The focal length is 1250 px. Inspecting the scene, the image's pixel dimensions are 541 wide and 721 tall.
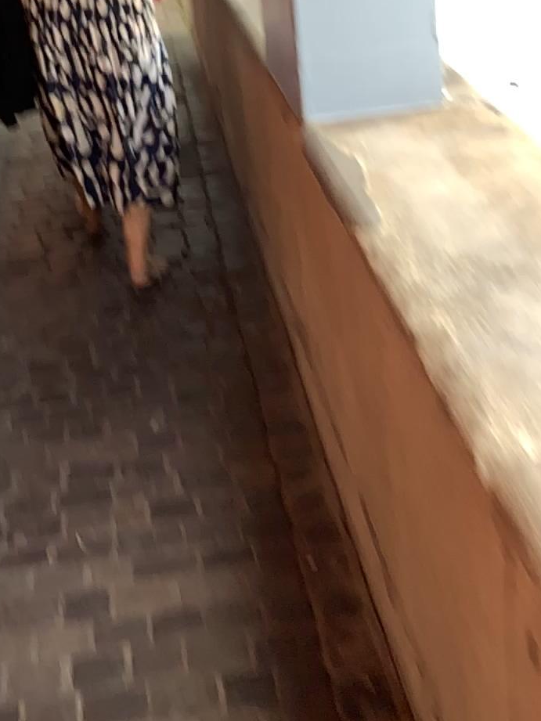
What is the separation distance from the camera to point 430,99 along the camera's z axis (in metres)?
2.48

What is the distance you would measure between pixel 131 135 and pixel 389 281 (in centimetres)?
197

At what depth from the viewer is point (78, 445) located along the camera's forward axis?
9.44 feet

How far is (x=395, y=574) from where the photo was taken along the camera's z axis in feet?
6.32

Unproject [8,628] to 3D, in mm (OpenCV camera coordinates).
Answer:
(-467, 471, 2288)

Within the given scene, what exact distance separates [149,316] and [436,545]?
6.67 feet

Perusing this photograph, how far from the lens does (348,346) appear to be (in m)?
2.20

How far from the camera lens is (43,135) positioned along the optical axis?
367cm

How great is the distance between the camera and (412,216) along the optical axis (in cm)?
190

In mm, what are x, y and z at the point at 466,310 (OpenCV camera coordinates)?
(248, -64, 1605)

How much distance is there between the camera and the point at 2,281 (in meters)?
3.88

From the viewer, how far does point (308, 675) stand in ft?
6.99

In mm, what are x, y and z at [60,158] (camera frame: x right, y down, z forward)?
(-621, -597, 3661)

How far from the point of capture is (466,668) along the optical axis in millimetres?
1580
